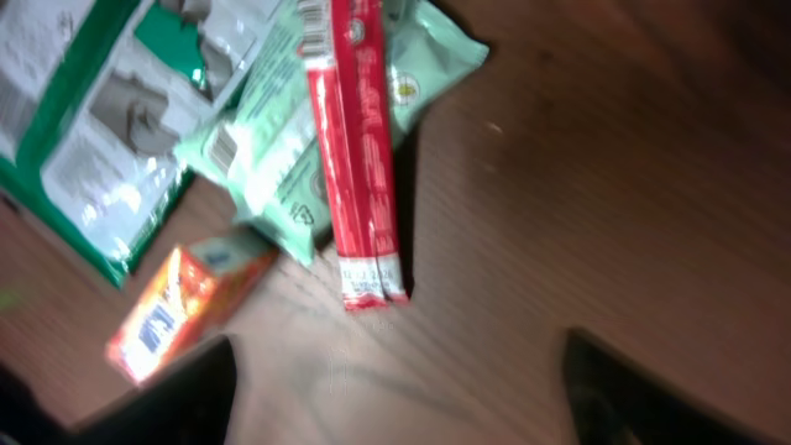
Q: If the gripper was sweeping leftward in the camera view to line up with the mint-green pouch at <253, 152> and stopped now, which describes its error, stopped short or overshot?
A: stopped short
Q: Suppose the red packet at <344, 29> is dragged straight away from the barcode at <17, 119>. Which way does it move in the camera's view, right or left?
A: right
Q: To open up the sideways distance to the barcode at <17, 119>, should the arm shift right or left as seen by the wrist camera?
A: right
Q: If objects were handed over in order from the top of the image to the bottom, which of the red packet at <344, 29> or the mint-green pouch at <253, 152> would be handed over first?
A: the red packet
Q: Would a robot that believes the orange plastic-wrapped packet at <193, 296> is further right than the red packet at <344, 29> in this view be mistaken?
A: yes
